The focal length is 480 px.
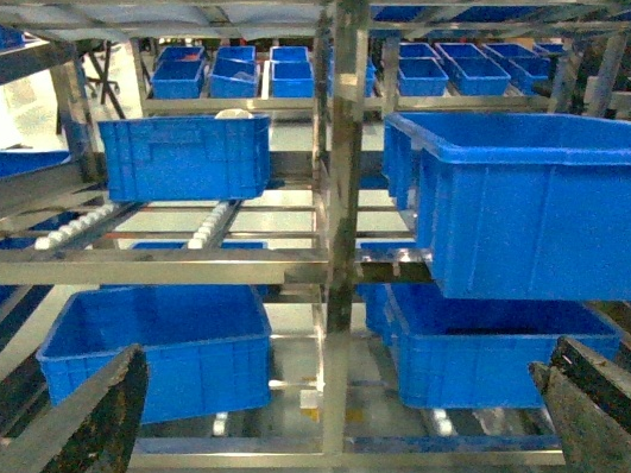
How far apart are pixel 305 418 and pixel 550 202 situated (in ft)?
3.10

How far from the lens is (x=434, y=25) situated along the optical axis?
1029mm

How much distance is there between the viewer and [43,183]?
1.12 meters

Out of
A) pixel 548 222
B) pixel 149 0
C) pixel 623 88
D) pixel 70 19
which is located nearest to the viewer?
pixel 548 222

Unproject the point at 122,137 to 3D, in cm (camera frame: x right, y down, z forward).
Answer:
(-37.1, -19.1, 93.4)

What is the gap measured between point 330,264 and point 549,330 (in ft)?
2.50

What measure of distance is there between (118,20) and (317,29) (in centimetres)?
41.2

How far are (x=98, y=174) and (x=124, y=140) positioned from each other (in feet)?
1.48

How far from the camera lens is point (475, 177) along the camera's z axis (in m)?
0.49

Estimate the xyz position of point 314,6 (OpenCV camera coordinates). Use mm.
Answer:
(-2, -389, 831)

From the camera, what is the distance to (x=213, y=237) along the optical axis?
0.80 m

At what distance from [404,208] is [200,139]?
16.75 inches

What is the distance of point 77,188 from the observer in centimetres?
125.7

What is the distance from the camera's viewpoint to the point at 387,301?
3.564 ft

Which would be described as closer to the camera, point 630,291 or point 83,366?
point 630,291

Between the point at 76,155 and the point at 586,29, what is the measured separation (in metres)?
1.28

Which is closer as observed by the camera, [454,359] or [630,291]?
[630,291]

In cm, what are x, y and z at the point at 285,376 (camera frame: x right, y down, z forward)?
(-8.6, 40.9, 139.7)

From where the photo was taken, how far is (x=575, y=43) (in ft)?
4.04

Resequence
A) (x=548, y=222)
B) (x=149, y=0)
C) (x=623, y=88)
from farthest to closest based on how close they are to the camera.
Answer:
(x=623, y=88) → (x=149, y=0) → (x=548, y=222)

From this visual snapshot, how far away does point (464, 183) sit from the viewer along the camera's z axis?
495 mm

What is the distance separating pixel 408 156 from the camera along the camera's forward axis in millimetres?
716
